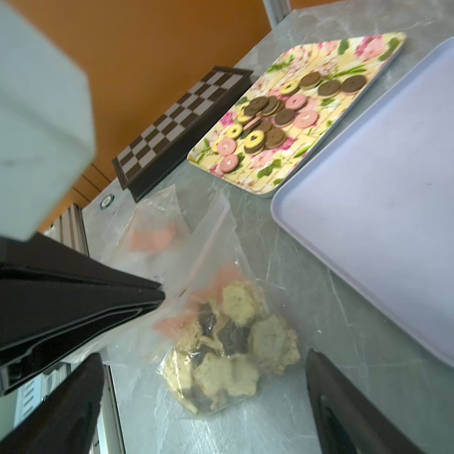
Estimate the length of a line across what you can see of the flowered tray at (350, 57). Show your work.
Real size ≈ 29.7 cm
Edge pixels: (224, 180), (355, 38)
Size in pixels = √((355 - 224)² + (180 - 38)²) = 193 px
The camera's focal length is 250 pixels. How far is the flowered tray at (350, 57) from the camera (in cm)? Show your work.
Depth = focal length · real size / size in pixels = 250 · 29.7 / 193 = 38.5 cm
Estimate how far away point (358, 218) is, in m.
0.25
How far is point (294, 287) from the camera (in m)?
0.24
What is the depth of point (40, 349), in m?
0.12
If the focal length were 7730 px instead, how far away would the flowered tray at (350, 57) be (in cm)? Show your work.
Depth = focal length · real size / size in pixels = 7730 · 29.7 / 193 = 1189.5 cm
